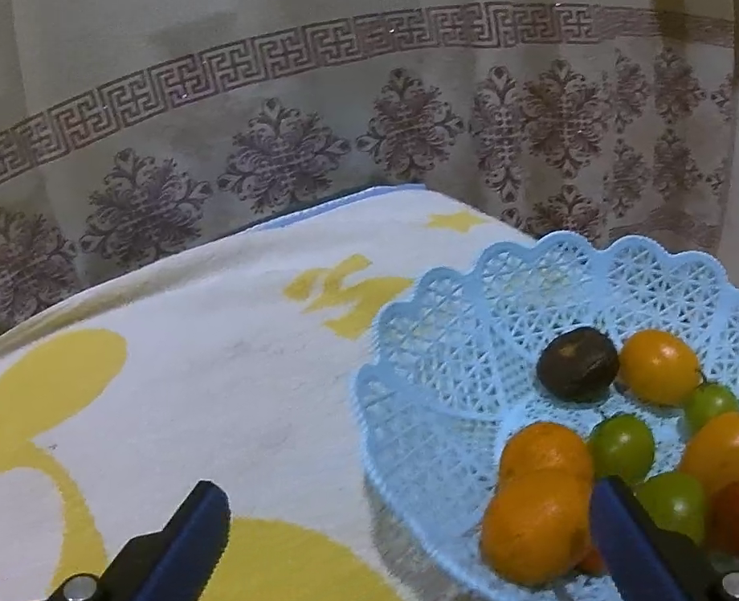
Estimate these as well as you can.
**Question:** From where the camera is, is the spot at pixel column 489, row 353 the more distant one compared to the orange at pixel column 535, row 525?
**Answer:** Yep.

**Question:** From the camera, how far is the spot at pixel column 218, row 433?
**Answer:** Estimated at 25.5 centimetres.

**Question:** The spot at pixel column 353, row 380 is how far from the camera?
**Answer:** About 17.8 centimetres from the camera.

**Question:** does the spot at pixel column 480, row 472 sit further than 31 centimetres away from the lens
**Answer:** Nope.

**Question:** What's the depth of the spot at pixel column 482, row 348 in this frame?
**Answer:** Close to 24.5 centimetres.

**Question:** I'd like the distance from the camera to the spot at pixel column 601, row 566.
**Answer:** Depth: 14.1 centimetres.

